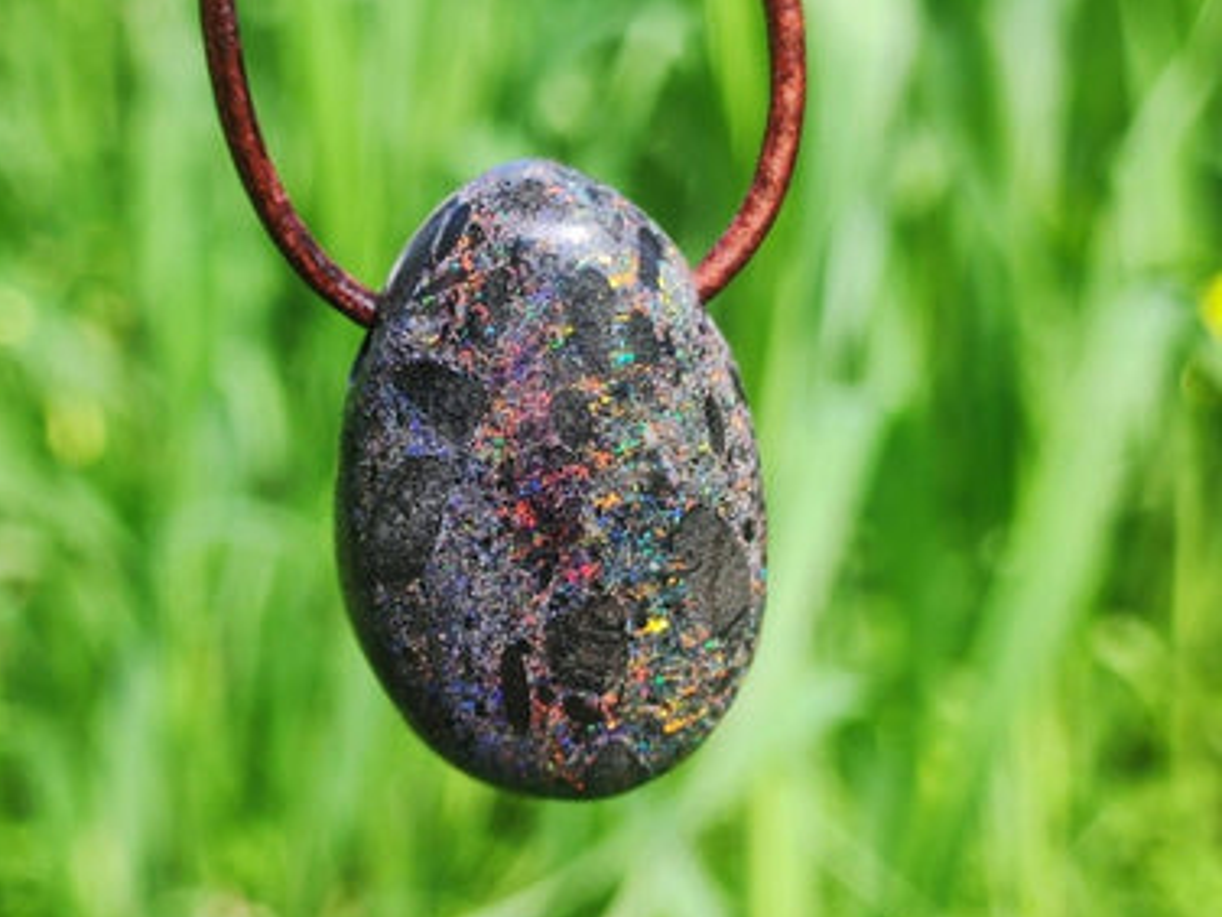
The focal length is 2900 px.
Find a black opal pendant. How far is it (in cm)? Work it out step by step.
Location: (554, 492)
Opposite edges: (521, 167), (580, 791)
Size in pixels = √((580 − 521)² + (791 − 167)²) = 627 px
Physical size ≈ 2.9 cm
Depth = focal length × physical size / size in pixels = 2900 × 2.9 / 627 = 13.4 cm
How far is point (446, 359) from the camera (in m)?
0.133
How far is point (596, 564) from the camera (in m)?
0.133
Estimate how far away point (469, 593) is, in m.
0.134
